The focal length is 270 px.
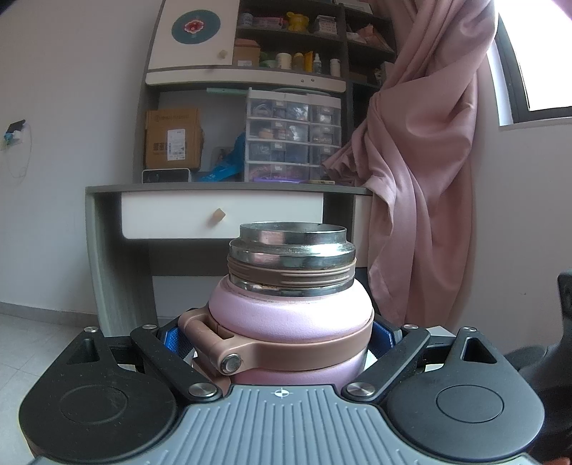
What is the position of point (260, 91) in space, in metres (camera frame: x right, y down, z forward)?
(-0.126, -0.622, 0.973)

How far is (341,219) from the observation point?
0.844 metres

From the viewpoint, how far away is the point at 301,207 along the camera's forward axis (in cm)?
75.9

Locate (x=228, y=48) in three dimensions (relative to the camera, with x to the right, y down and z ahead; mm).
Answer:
(-281, -876, 957)

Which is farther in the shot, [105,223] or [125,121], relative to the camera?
[125,121]

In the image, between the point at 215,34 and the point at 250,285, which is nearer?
the point at 250,285

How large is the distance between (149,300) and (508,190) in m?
1.597

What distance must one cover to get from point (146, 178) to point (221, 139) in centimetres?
41.8

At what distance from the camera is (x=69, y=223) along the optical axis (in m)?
1.150

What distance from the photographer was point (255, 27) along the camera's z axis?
0.962 m

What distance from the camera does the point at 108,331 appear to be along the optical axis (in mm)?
718

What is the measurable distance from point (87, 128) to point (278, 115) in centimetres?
111.9

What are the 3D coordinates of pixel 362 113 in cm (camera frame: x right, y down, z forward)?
(33.1, -60.9, 113.5)

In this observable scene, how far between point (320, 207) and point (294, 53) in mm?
934

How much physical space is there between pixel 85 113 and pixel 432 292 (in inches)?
75.85

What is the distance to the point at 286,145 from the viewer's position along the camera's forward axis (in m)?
1.043

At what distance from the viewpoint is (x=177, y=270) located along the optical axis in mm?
1317

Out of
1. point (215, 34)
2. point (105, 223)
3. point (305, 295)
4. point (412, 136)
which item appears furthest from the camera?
point (215, 34)

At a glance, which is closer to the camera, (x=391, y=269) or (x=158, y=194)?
(x=158, y=194)

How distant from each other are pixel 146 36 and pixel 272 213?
1.426 meters

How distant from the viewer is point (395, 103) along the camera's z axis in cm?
84.7

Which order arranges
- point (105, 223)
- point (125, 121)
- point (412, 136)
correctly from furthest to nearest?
1. point (125, 121)
2. point (412, 136)
3. point (105, 223)

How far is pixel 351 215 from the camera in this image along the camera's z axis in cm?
80.9
